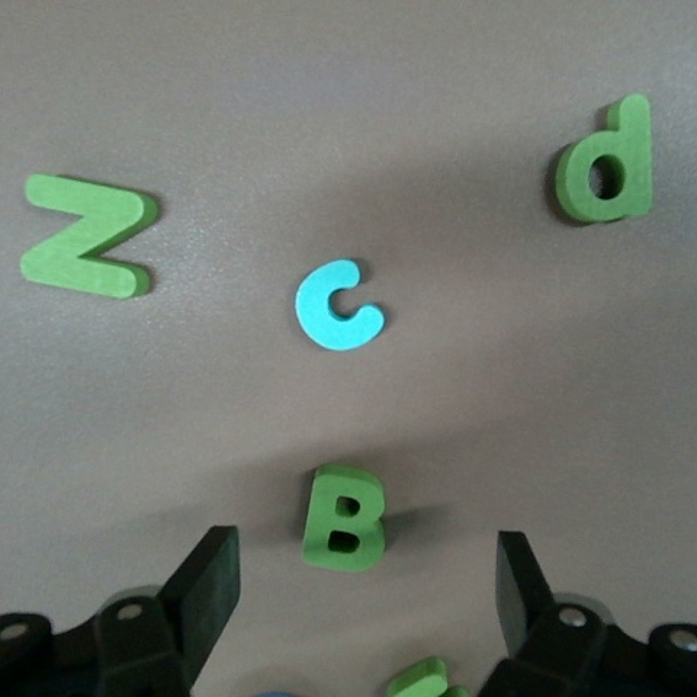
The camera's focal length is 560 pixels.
L/R offset from the jaws to the green letter near column 344, row 533 (cm) ... 0.8 left
the green letter near column 344, row 533 along-axis offset from the fingertips (cm) ... 1.6
